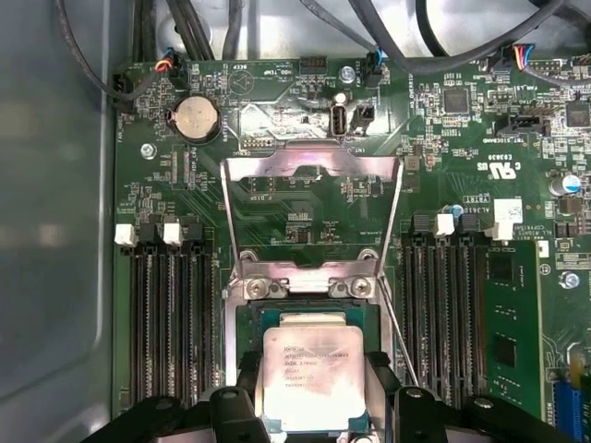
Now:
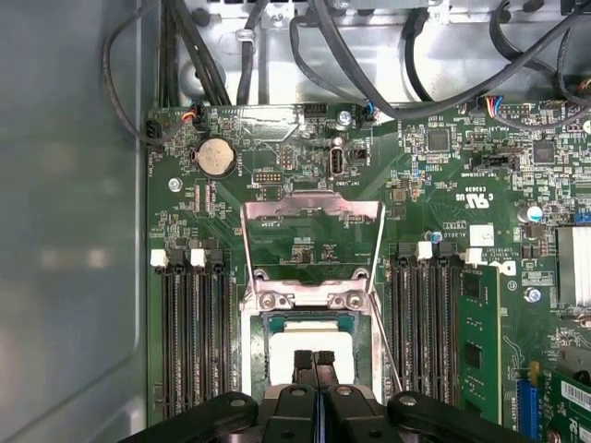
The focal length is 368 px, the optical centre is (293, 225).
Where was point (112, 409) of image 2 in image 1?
[60, 420]
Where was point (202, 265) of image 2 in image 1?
[178, 243]
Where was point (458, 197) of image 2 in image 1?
[480, 166]
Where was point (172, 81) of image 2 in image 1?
[148, 37]
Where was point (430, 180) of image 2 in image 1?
[447, 146]
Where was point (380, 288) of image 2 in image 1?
[391, 272]
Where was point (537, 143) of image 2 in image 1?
[571, 104]
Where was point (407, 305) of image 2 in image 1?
[423, 293]
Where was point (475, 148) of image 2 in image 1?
[498, 109]
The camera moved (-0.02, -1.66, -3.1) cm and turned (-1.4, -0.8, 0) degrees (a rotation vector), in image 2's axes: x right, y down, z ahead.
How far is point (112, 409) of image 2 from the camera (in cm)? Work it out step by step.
Match in image 1: (60, 420)
Lens distortion: small
With the camera's turn undone = (60, 420) rotated by (1.4, 0.8, 0) degrees = (70, 407)
Shift in x = 70 - 112 = -42 px
Pixels from centre = 70 - 293 = -223 px
Depth = (focal length · move right - pixels from centre · move ahead) / shift = (368 · (-0.02) - (-223) · (-3.1)) / (-42) = (-7.36 - 691.3) / (-42) = -698.66 / (-42) = 16.6 cm
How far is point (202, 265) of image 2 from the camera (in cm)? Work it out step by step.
Match in image 1: (178, 243)
Lens distortion: small
With the camera's turn undone = (178, 243) rotated by (1.4, 0.8, 0) degrees = (184, 234)
Shift in y = 234 - 265 = -31 px
Pixels from centre = 234 - 225 = 9 px
Depth = (focal length · move down - pixels from centre · move ahead) / shift = (368 · (-1.66) - 9 · (-3.1)) / (-31) = (-610.88 - (-27.9)) / (-31) = -582.98 / (-31) = 18.8 cm
